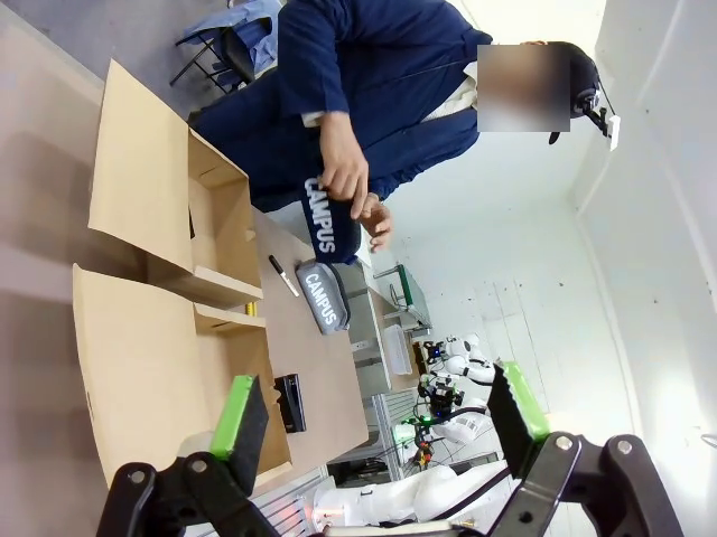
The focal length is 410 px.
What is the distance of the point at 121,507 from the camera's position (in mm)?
72

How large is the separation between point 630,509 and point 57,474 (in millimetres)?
443

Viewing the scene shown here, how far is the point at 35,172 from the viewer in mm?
348

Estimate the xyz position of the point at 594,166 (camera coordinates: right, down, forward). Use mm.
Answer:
(2053, -946, 3043)

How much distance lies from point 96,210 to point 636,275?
11.306ft

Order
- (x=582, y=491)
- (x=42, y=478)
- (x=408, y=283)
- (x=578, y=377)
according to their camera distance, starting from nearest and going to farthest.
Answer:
(x=582, y=491), (x=42, y=478), (x=408, y=283), (x=578, y=377)

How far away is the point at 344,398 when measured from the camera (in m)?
1.107

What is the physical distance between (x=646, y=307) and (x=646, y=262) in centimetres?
37.4

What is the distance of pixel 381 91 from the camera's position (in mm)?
784

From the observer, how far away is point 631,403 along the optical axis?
2.935 m

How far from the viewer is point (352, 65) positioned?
0.775 m

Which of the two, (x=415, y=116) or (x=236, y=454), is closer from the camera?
(x=236, y=454)

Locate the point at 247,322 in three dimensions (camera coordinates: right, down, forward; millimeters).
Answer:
(-166, 72, 588)

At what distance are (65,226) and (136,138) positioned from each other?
0.134 metres

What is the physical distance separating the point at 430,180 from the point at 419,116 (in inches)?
94.13

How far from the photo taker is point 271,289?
0.886 metres

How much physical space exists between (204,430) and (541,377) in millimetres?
3463

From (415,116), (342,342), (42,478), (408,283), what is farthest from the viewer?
(408,283)

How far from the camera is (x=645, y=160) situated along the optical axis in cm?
226.3

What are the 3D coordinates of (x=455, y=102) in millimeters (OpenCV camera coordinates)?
(214, -380, 825)

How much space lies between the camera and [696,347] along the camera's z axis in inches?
79.85

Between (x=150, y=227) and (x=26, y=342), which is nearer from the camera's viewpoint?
(x=26, y=342)

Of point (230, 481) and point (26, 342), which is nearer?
point (230, 481)
